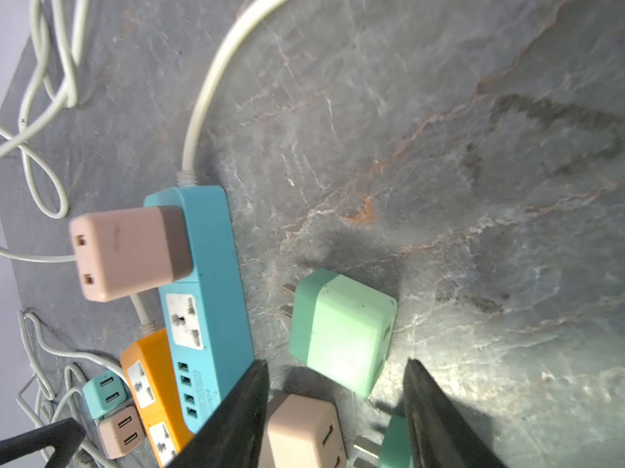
If you subtract the horizontal image position of the blue power strip at pixel x=204, y=308 from that of the green plastic adapter at pixel x=342, y=313, measured from the left edge, is the result positive?
A) yes
B) no
Answer:
A
After the blue power strip at pixel x=204, y=308 and the green plastic adapter at pixel x=342, y=313 trade places, the blue power strip at pixel x=204, y=308 ends up on which side of where it started in the image, left or right?
A) left
B) right
Answer:
B
Going from the bottom of the image toward the top, which do you get to later: the green plug at pixel x=397, y=452 or the green plastic adapter at pixel x=342, y=313?
A) the green plastic adapter
B) the green plug
Answer:
A
